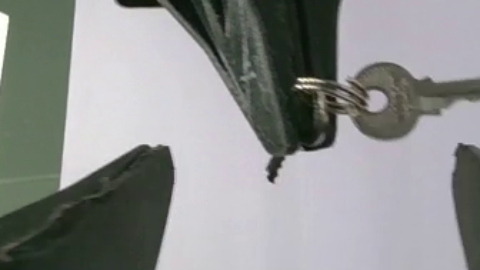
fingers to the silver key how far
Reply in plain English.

The distance separating the silver key from the fingertips is 4.7cm.

